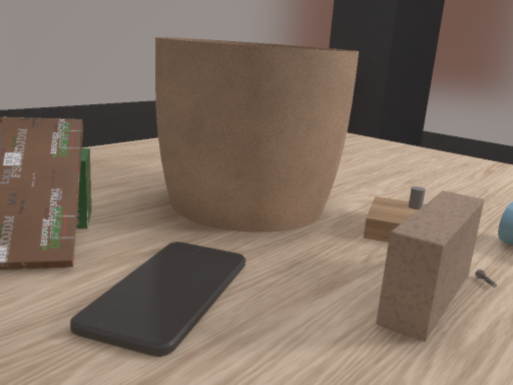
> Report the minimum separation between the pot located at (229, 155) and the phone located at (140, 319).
58 mm
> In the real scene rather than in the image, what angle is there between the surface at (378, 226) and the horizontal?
89 degrees
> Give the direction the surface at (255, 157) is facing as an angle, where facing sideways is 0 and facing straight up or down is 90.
5 degrees
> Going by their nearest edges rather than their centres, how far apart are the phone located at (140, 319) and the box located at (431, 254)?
109 mm
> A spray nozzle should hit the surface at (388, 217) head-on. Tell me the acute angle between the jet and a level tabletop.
88 degrees
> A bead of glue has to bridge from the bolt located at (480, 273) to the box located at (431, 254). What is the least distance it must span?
5 mm
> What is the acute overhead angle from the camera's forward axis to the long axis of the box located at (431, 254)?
33 degrees
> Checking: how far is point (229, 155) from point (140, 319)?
184 mm
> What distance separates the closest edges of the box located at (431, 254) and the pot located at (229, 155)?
111 mm
